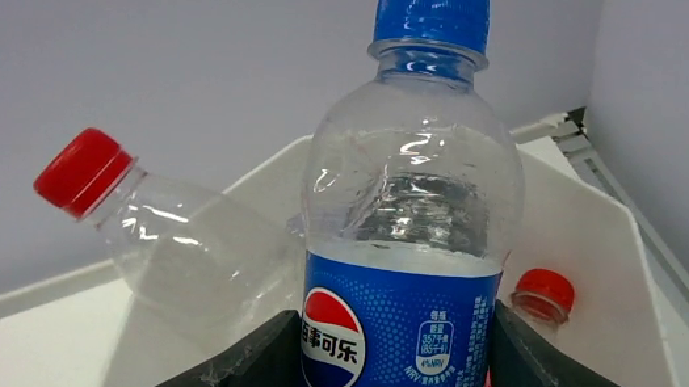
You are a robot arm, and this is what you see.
The red cap near (x=91, y=164) — real length?
[a] 6 centimeters
[b] 3 centimeters
[c] 1 centimeter

b

camera to the red cap near (x=91, y=164) distance pls
[a] 32 centimeters
[b] 10 centimeters
[c] 5 centimeters
[d] 17 centimeters

d

